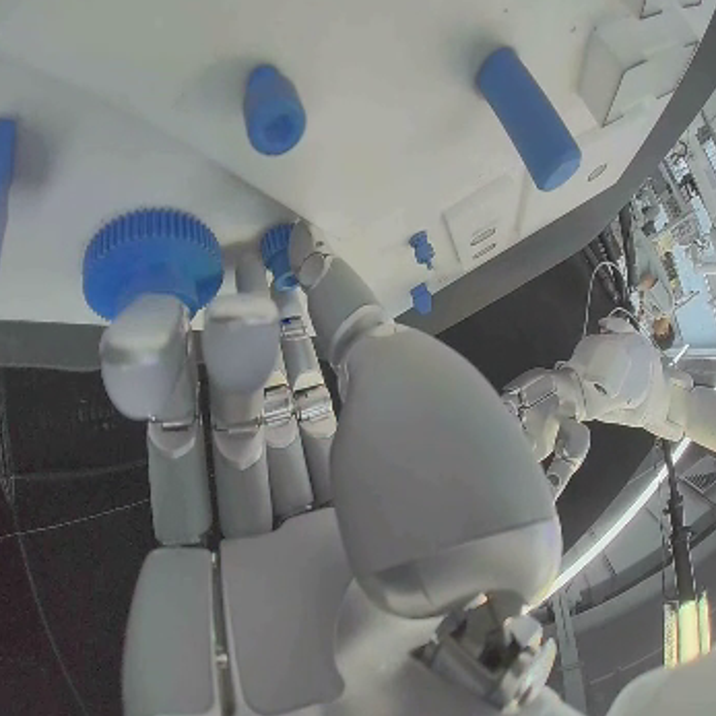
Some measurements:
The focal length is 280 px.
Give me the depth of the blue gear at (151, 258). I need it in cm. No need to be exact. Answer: 8 cm
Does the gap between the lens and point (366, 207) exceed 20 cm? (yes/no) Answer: No
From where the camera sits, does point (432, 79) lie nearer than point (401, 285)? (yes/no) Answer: Yes
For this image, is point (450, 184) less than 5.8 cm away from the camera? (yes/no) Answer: No
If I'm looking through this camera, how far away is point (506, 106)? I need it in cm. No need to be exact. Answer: 6 cm
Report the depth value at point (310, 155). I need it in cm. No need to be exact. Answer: 8 cm
